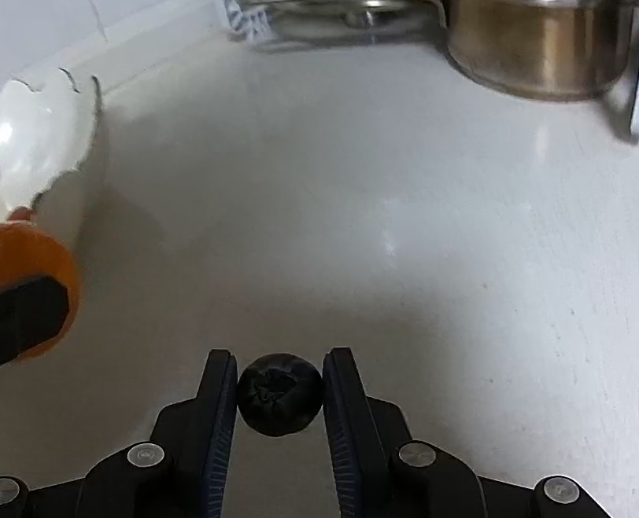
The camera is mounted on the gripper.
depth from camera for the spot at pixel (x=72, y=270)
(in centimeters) Around 13.5 centimeters
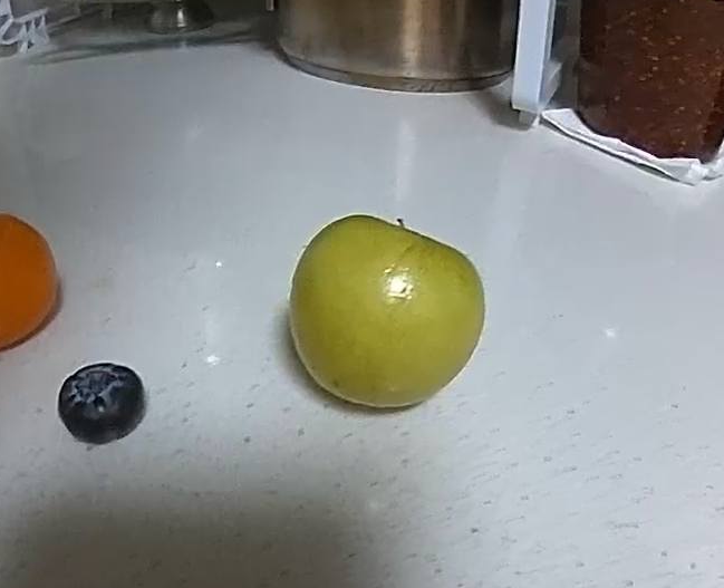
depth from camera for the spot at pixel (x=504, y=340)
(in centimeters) Around 20.4 centimeters
